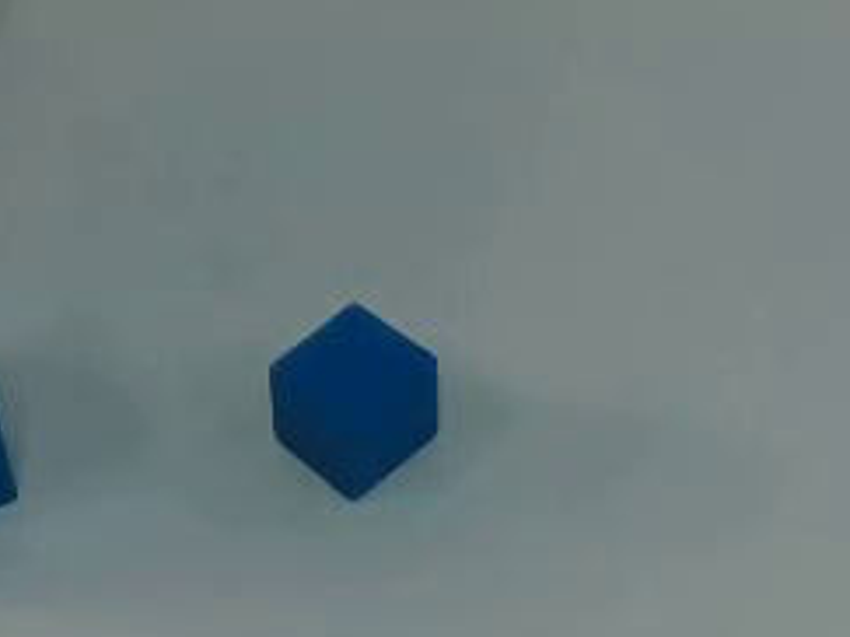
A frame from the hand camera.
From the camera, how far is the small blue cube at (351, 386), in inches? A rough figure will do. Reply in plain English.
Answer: The distance from the camera to the small blue cube at (351, 386) is 19in.
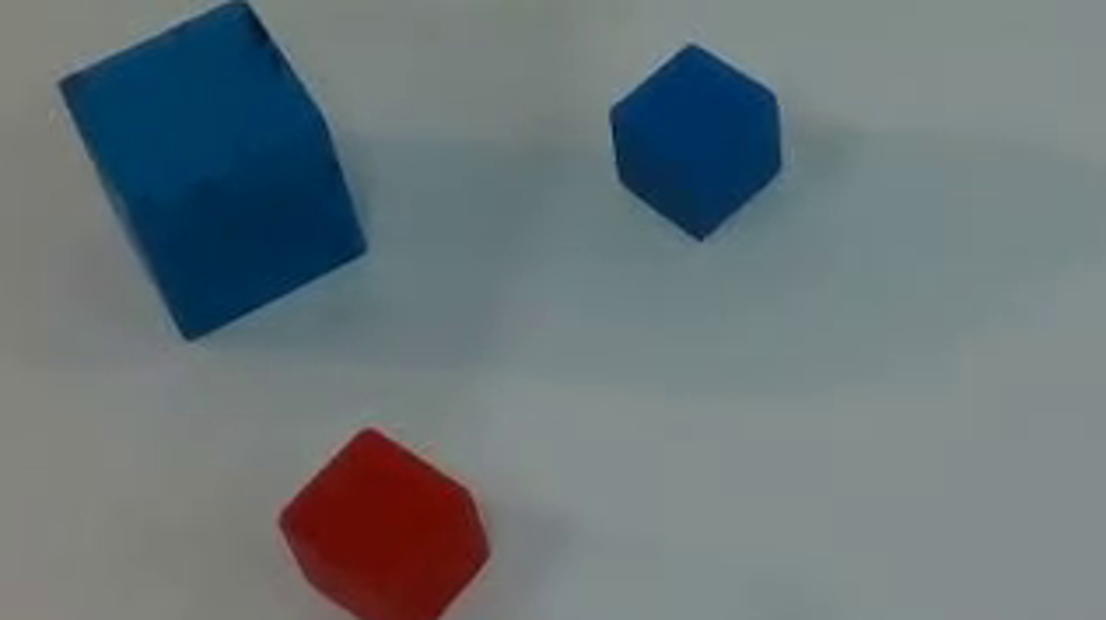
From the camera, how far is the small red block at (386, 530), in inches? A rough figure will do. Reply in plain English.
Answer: The distance from the camera to the small red block at (386, 530) is 17in.
